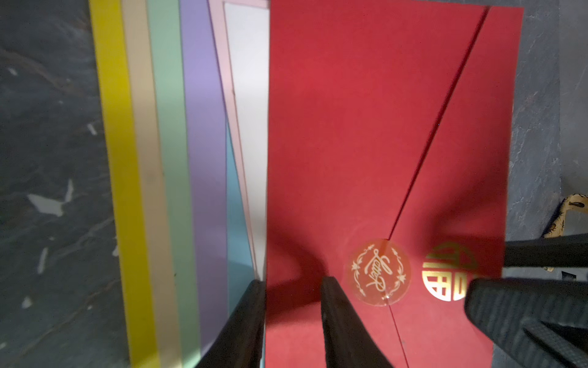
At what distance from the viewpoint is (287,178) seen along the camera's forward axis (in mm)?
93

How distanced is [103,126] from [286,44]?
7.4 centimetres

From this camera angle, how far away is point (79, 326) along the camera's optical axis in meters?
0.071

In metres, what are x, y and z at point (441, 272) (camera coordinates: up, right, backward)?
(-0.042, 0.069, -0.096)

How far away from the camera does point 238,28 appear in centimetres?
8.6

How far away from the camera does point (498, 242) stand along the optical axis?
96 mm

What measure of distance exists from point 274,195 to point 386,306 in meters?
0.073

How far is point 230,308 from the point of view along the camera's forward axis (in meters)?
0.093

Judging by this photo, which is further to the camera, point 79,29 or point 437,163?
point 437,163

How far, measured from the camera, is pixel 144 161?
0.250ft

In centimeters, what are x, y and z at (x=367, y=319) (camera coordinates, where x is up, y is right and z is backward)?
(-6.5, 3.6, -10.0)

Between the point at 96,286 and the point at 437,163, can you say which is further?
the point at 437,163

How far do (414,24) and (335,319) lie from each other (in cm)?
11.8

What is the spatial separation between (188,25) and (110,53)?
28 millimetres

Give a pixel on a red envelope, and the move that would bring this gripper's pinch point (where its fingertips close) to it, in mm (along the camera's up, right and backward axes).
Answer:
[350,127], offset (71, 26, 2)

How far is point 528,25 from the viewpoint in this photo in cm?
22.4

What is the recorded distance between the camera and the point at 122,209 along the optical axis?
7.4 centimetres

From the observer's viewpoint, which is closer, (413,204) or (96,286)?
(96,286)
